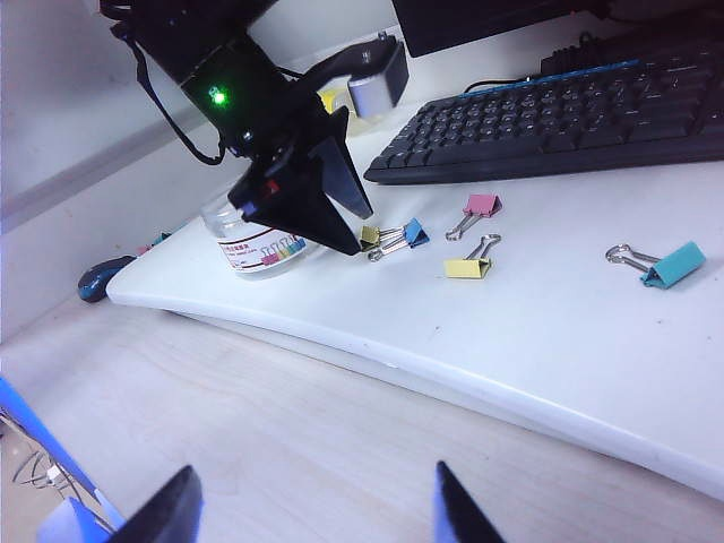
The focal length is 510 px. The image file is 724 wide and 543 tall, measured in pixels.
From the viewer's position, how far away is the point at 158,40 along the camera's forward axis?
0.996 ft

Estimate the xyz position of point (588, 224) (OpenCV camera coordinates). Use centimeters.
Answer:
(13.8, -2.8, 32.4)

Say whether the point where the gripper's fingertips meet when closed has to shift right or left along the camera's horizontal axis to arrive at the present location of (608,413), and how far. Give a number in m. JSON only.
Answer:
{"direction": "right", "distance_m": 0.106}

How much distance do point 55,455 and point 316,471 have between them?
0.929 feet

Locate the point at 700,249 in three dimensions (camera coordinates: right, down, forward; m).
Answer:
(0.171, -0.010, 0.266)

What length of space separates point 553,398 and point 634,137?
218 millimetres

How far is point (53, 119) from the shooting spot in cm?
76.7

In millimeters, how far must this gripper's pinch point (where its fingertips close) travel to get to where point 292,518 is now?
231

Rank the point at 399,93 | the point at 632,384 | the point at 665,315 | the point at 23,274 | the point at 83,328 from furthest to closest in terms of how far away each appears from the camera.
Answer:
the point at 23,274 > the point at 83,328 > the point at 399,93 > the point at 665,315 > the point at 632,384

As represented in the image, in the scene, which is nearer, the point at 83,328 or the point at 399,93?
the point at 399,93

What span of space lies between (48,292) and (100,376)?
0.307 meters

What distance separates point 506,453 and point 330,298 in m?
0.160

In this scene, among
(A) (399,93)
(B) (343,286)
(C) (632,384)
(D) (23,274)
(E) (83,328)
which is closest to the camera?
(C) (632,384)

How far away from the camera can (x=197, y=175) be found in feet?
2.995

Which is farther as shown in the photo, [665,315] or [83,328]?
[83,328]

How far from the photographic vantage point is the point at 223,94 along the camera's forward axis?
31.7 cm

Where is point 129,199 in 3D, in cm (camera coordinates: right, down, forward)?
(-38.7, -11.4, 83.7)

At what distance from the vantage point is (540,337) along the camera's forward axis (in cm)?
25.9

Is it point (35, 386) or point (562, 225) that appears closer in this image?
point (562, 225)

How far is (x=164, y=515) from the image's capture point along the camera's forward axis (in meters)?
0.086

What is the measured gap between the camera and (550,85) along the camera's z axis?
475mm

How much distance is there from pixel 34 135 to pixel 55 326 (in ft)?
0.925

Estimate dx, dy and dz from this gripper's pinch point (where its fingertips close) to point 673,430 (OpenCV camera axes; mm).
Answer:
(122, 23, 97)

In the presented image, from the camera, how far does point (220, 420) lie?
40.2cm

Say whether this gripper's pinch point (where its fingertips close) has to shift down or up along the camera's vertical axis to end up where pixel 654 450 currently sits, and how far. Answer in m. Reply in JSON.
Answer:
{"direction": "down", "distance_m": 0.030}

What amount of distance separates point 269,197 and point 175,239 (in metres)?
0.374

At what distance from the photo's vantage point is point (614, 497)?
235mm
